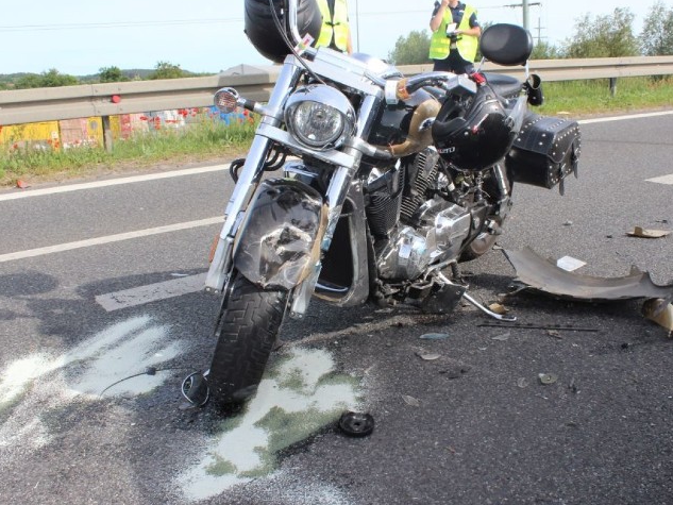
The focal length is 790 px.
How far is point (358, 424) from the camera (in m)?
2.774
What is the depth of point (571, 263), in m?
4.574
